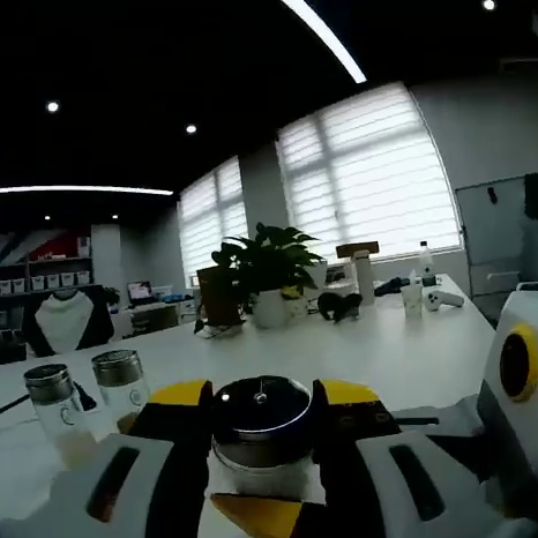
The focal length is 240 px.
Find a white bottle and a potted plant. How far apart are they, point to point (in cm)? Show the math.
White bottle: at (425, 256), depth ≈ 83.2 cm
Potted plant: at (266, 264), depth ≈ 82.7 cm
Gap across the image ≈ 65.0 cm
Depth gap = 83.2 - 82.7 = 0.5 cm
Distance = sqrt(gap across the image^2 + depth gap^2) = sqrt(65.0^2 + 0.5^2) = 65.0 cm
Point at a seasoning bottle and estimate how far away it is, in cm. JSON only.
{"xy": [117, 368], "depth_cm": 18.8}
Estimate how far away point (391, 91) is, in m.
1.68
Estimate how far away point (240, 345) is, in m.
0.65
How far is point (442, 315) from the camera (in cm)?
52.4
